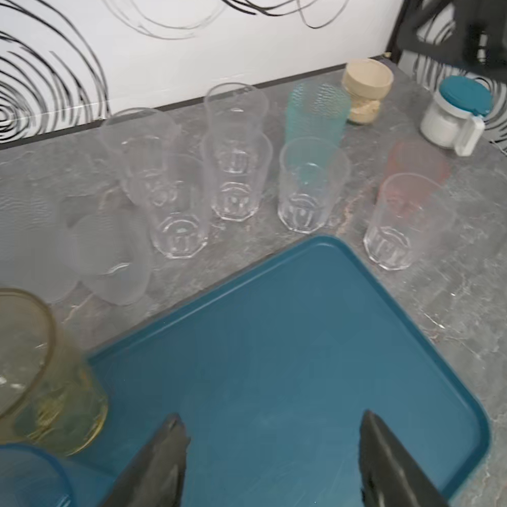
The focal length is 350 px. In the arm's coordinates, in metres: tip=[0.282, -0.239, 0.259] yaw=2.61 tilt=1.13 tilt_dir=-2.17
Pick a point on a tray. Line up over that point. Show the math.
Tray: pixel (295, 347)
Spot straight below the gripper: (233, 490)
Offset right in the image ≈ 0.059 m
Offset up in the image ≈ 0.113 m
Image right, in the arm's axes = (cos(yaw), sin(yaw)) = (cos(2.61), sin(2.61)) = (-0.862, 0.507)
Image up, in the arm's axes = (-sin(yaw), cos(yaw)) = (-0.507, -0.862)
Move = offset right × image right + offset up × image up = 0.059 × (-0.862, 0.507) + 0.113 × (-0.507, -0.862) = (-0.108, -0.067) m
Target = tip + move = (0.282, -0.239) + (-0.108, -0.067) = (0.174, -0.306) m
Distance to move = √((-0.108)² + (-0.067)²) = 0.127 m
Lined up before the move (within 0.02 m)? 0.127 ≥ 0.02, so no
